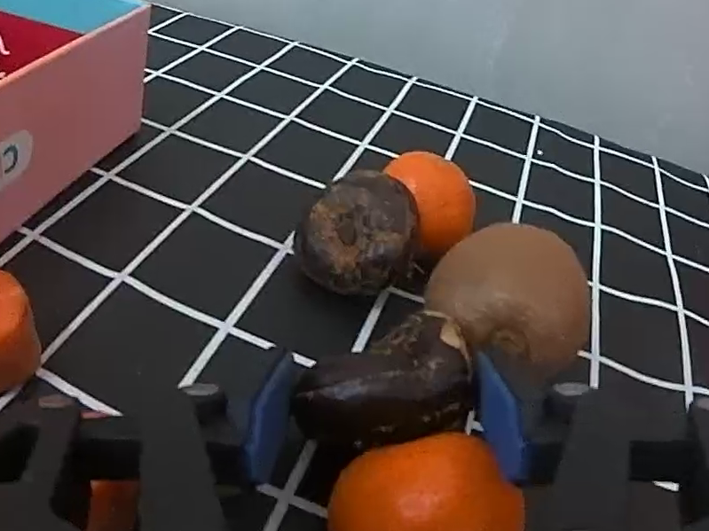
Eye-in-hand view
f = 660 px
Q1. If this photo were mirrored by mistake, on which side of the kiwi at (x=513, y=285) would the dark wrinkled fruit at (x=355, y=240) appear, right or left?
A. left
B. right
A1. B.

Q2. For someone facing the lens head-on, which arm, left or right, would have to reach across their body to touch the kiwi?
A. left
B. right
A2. B.

